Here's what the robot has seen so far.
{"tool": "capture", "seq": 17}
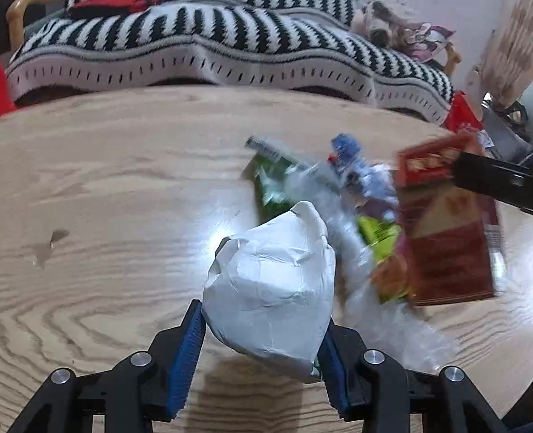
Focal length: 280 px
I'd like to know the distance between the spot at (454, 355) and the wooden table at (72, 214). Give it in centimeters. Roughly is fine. 38 cm.
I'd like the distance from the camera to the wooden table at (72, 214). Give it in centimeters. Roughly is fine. 21 cm.
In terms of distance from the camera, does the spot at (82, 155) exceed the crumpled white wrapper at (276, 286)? Yes.
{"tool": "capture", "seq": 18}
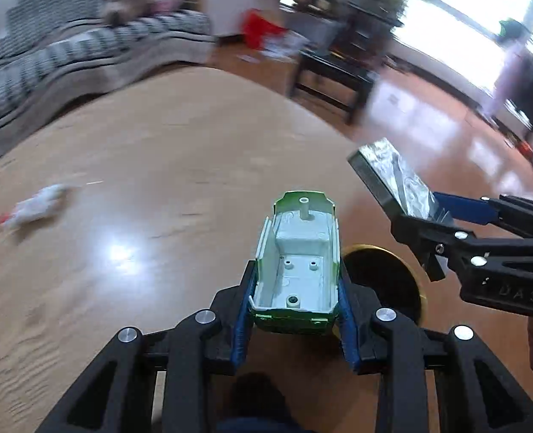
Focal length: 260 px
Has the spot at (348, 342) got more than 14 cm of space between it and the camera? No.
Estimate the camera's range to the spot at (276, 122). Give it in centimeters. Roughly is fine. 46 cm.
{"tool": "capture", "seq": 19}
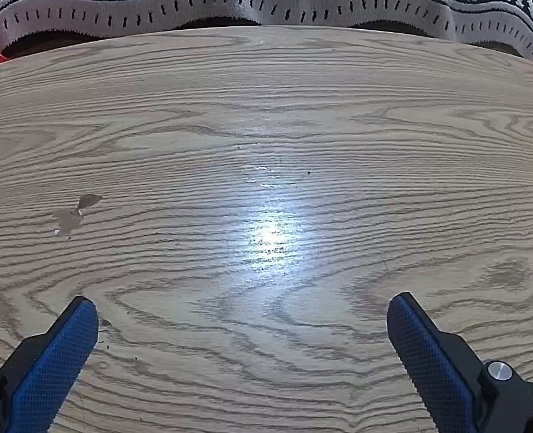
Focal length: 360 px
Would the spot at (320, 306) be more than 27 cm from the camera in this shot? No.
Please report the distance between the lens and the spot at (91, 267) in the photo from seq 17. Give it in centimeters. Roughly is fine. 19 cm.
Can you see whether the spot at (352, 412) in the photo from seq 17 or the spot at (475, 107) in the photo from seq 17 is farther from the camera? The spot at (475, 107) in the photo from seq 17.
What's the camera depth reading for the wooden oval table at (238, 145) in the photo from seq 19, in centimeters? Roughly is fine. 28 cm.
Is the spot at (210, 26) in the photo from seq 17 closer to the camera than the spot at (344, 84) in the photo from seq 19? No.
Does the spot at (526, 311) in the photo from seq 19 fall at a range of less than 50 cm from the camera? Yes.
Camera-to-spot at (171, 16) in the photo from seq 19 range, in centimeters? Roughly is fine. 69 cm.
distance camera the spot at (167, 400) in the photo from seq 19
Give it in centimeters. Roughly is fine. 17 cm.
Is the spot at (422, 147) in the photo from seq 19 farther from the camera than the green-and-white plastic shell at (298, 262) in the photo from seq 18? Yes.
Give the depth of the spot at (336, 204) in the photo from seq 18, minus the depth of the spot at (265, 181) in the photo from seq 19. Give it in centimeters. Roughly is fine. 9 cm.
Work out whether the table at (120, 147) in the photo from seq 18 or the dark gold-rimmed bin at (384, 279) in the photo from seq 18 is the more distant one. The dark gold-rimmed bin.
